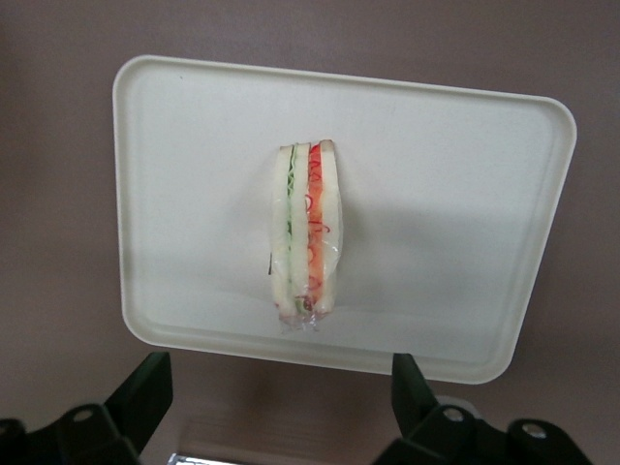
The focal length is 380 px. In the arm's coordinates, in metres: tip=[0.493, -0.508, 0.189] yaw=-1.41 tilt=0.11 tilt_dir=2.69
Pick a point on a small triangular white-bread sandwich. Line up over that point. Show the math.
Small triangular white-bread sandwich: at (305, 232)
Where the gripper would land: (305, 265)
Offset right in the image: about 0.000 m
Offset up in the image: about 0.025 m
Image right, in the arm's axes = (cos(yaw), sin(yaw)) = (cos(-1.41), sin(-1.41)) = (0.160, -0.987)
Image up, in the arm's axes = (-sin(yaw), cos(yaw)) = (0.987, 0.160)
Move = offset right * image right + offset up * image up = 0.000 * (0.160, -0.987) + 0.025 * (0.987, 0.160) = (0.025, 0.004) m
Target = tip + move = (0.493, -0.508) + (0.025, 0.004) = (0.518, -0.504) m
Distance to move = sqrt(0.025^2 + 0.004^2) = 0.025 m
Lined up already (within 0.02 m)? 0.025 >= 0.02, so no
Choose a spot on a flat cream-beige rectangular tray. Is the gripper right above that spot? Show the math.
Flat cream-beige rectangular tray: at (447, 212)
Where the gripper would land: (305, 265)
Offset right in the image: about 0.118 m
Offset up in the image: about 0.029 m
Image right, in the arm's axes = (cos(yaw), sin(yaw)) = (cos(-1.41), sin(-1.41)) = (0.160, -0.987)
Image up, in the arm's axes = (-sin(yaw), cos(yaw)) = (0.987, 0.160)
Move = offset right * image right + offset up * image up = 0.118 * (0.160, -0.987) + 0.029 * (0.987, 0.160) = (0.048, -0.112) m
Target = tip + move = (0.493, -0.508) + (0.048, -0.112) = (0.541, -0.620) m
Distance to move = sqrt(0.048^2 + (-0.112)^2) = 0.122 m
Lined up (within 0.02 m)? 0.122 >= 0.02, so no
